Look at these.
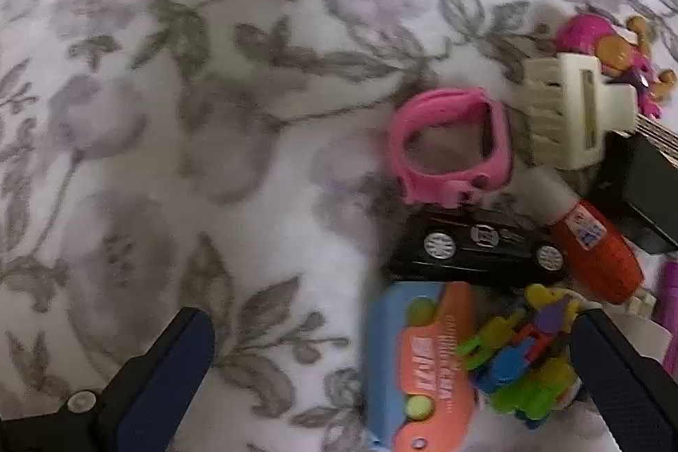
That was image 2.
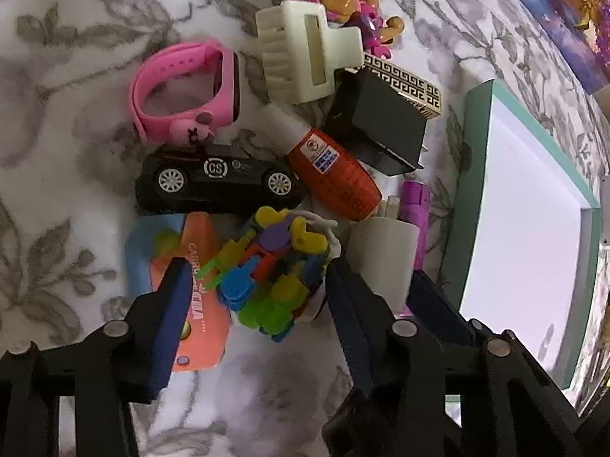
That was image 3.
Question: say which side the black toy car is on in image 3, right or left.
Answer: Left.

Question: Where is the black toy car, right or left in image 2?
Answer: Right.

